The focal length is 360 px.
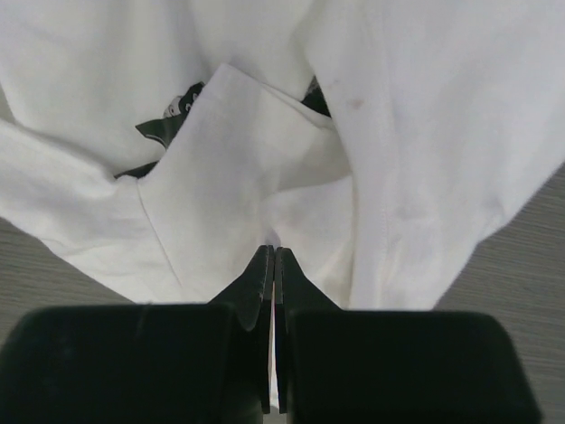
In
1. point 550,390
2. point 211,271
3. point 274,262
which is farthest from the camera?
point 550,390

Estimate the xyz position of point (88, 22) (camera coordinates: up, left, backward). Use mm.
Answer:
(65, 67, -120)

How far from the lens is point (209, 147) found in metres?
0.150

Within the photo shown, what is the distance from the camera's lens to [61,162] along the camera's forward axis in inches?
5.62

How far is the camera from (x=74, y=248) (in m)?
0.155

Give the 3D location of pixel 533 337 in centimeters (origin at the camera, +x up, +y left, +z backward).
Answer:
(-8.5, -17.0, -23.7)

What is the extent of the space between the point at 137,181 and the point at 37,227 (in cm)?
4.4

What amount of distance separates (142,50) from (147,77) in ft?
0.033

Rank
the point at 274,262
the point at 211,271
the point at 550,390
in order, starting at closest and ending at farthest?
the point at 274,262
the point at 211,271
the point at 550,390

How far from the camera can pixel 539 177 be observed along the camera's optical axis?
0.163m

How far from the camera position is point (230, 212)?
0.556 ft

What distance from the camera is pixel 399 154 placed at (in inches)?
6.06

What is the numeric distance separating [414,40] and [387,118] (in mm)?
30

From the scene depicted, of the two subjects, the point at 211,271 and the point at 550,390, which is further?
the point at 550,390

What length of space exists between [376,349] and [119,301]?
20.7 centimetres

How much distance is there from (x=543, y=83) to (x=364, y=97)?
7.6cm

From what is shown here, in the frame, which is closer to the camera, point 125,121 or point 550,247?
point 125,121

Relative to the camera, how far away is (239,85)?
0.144 m

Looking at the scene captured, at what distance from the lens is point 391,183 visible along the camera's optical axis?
15.9cm

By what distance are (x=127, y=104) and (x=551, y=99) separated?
6.98 inches

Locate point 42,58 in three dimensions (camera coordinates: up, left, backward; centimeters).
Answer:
(5.3, 8.3, -12.1)

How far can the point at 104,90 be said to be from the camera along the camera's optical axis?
13.8 centimetres

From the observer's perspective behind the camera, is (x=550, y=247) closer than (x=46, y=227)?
No
